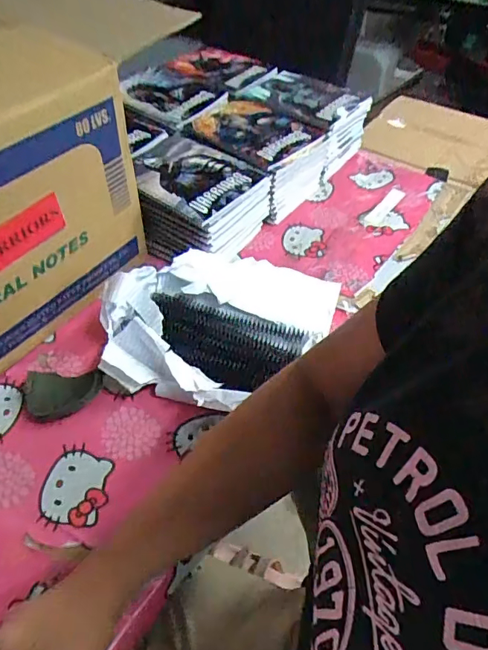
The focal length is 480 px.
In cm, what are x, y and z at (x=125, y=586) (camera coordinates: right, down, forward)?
(-9.0, 19.8, 36.7)

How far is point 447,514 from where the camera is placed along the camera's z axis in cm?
21.7

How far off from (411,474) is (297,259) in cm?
56.5

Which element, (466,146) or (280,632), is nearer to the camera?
(280,632)

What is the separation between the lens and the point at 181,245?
721 mm

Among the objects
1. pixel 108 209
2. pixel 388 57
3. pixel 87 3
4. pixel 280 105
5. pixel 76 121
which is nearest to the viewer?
pixel 76 121

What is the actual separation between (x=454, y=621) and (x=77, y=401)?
0.490 meters

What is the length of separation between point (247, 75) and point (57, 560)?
0.870 m

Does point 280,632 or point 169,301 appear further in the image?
point 169,301

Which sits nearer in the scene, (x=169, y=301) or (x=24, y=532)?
(x=24, y=532)

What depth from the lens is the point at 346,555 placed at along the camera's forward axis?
249 mm

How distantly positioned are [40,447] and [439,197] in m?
0.788

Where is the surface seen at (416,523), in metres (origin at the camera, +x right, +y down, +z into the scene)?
(0.080, 0.092, 0.225)

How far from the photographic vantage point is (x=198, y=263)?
68.9 cm

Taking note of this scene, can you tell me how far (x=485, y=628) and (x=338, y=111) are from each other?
855 millimetres

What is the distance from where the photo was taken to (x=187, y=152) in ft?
2.499

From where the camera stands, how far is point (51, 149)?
0.516 m

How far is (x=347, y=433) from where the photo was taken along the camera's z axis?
0.291 meters

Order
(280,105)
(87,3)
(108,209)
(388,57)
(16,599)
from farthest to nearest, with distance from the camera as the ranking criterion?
(388,57)
(280,105)
(87,3)
(108,209)
(16,599)

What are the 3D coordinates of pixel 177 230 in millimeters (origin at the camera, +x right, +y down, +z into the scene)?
(-97, -138, 702)

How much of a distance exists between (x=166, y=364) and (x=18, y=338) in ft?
0.632

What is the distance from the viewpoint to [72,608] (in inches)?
13.82

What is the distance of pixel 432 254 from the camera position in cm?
32.2
